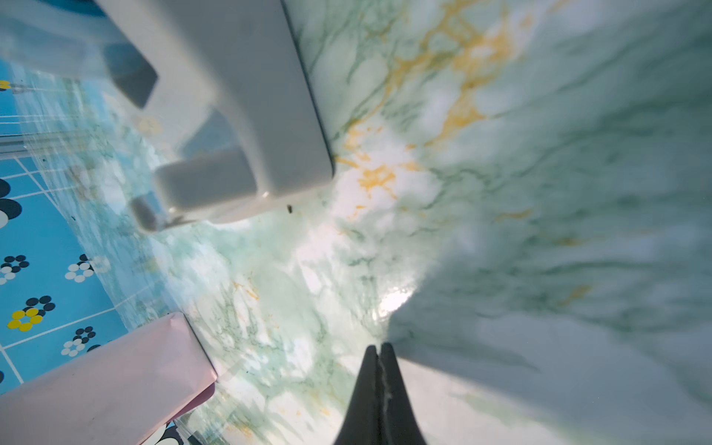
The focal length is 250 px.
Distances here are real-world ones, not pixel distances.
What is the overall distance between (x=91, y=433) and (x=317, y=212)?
0.281 metres

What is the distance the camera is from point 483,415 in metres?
0.084

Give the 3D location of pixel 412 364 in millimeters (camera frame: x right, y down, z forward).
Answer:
(14, 53, 95)

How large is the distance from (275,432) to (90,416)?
145 mm

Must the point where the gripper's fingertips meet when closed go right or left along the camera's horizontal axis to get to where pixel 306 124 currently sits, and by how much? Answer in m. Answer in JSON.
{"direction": "left", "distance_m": 0.020}

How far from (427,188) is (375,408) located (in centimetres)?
5.7

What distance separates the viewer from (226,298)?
7.05 inches

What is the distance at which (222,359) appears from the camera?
0.238 meters

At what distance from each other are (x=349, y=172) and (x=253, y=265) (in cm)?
9.3

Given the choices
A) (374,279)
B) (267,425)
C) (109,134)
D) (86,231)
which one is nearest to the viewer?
(374,279)

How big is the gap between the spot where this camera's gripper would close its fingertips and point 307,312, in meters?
0.045

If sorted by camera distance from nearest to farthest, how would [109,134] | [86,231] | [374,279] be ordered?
1. [374,279]
2. [109,134]
3. [86,231]

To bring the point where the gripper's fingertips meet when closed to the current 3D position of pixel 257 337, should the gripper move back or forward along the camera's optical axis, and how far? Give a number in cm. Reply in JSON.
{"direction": "forward", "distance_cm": 7.6}

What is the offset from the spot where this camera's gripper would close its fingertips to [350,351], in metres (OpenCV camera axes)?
(-0.011, 0.008, 0.020)

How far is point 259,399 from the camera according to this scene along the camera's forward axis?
0.215 meters

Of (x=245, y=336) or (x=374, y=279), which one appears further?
(x=245, y=336)

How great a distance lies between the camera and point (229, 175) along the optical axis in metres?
0.062

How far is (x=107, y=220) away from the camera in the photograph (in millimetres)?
320

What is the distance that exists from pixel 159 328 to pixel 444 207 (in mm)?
314

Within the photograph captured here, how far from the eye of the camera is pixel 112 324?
66.4 cm

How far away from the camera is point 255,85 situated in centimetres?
6.4

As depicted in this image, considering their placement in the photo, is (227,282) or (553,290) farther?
(227,282)

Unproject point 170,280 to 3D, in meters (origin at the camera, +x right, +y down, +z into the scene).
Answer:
(-0.209, 0.061, 0.249)

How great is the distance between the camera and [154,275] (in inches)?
10.94

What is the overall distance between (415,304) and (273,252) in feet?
0.247

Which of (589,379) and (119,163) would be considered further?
(119,163)

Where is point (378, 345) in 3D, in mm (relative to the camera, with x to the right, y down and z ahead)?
(1, 50, 102)
